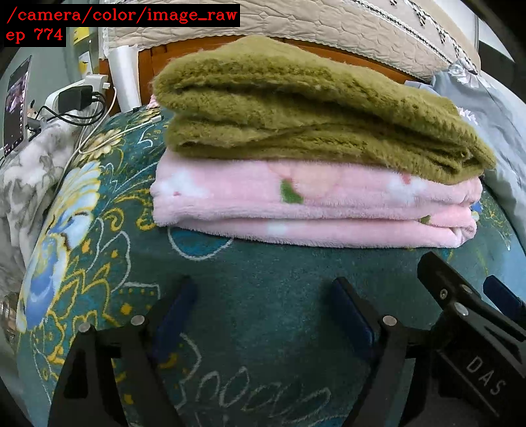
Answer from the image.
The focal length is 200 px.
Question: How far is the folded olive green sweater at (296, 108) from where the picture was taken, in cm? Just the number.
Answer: 8.2

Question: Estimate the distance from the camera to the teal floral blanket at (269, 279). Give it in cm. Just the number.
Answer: 11.5

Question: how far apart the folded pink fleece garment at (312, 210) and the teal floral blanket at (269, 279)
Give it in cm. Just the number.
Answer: 4.7

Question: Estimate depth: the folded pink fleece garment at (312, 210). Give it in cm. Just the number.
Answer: 11.1

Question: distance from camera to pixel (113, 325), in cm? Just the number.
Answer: 8.5

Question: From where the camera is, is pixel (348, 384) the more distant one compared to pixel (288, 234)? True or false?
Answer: False.

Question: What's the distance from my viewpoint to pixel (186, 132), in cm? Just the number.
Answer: 8.5

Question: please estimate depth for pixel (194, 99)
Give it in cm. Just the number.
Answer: 7.2

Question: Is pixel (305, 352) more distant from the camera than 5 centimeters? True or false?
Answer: True.

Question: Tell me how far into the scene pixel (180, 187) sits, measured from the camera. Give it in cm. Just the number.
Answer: 10.8

